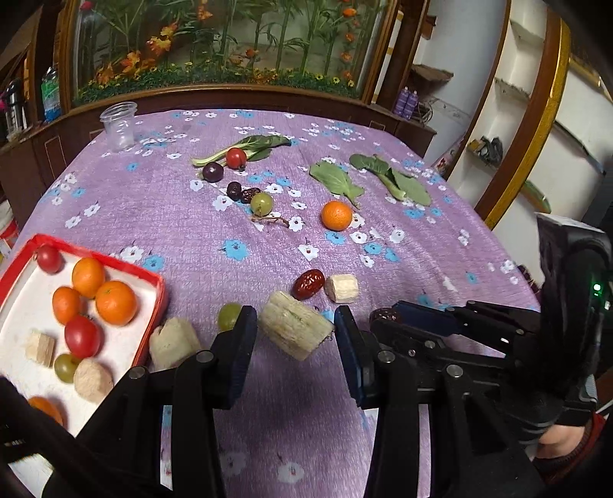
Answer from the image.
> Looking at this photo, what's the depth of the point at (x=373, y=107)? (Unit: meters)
roughly 1.276 meters
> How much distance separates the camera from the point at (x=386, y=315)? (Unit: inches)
roughly 6.3 inches
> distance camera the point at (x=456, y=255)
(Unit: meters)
roughly 0.302 meters
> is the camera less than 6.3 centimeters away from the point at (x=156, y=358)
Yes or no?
no
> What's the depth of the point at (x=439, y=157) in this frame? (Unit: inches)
roughly 50.0 inches
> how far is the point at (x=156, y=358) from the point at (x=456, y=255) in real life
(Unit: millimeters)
roughly 387 millimeters
